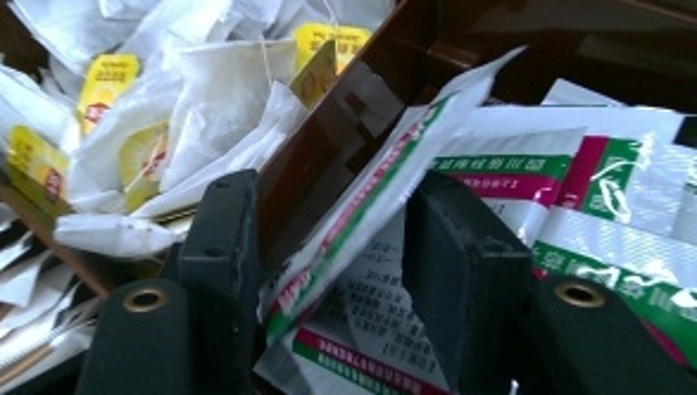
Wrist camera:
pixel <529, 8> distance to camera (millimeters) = 143
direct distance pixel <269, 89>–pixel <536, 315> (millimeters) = 94
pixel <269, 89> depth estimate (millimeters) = 139
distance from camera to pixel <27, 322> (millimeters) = 121
